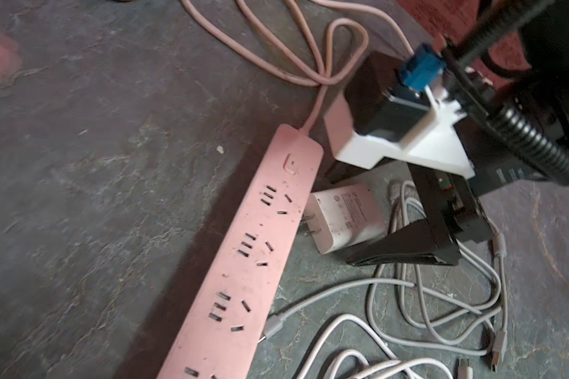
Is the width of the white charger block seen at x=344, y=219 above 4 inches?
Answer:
No
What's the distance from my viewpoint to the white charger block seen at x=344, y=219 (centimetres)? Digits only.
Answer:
26.6
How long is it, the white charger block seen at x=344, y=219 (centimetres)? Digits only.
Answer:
6.5
